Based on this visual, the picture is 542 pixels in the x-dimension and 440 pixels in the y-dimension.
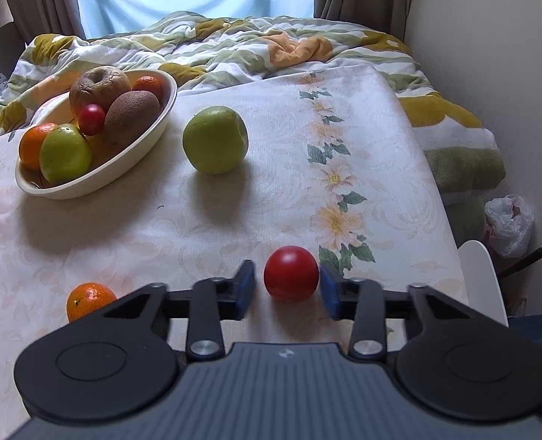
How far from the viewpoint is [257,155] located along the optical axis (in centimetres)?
22.1

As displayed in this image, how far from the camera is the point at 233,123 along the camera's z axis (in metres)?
0.181

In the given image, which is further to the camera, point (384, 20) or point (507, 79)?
point (384, 20)

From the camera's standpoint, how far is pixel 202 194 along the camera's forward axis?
20.0 cm

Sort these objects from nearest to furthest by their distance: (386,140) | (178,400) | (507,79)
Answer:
(178,400)
(386,140)
(507,79)

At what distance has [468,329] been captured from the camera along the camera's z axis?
0.179 ft

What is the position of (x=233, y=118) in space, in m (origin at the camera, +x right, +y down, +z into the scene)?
(-0.027, -0.069, 0.181)

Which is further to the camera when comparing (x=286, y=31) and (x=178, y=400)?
(x=286, y=31)

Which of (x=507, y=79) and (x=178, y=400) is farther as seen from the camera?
(x=507, y=79)

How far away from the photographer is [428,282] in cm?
14.7

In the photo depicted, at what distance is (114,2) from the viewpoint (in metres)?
0.952

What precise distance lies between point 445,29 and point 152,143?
0.986m

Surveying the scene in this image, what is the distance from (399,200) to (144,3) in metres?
1.560

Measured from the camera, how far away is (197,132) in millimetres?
182

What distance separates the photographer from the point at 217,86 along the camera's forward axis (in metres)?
0.505

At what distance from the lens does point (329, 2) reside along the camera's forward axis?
0.941 metres

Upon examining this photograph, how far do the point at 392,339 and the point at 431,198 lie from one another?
4.22 inches

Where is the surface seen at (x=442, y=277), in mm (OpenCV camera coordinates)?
(104, 37, 145)

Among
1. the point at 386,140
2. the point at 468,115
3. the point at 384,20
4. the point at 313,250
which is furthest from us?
the point at 384,20

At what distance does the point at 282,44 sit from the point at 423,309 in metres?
0.807

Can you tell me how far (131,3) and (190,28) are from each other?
24.14 inches

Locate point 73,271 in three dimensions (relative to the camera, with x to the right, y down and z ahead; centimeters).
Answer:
(-14.6, 4.1, 16.4)

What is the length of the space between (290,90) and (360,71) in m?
0.091
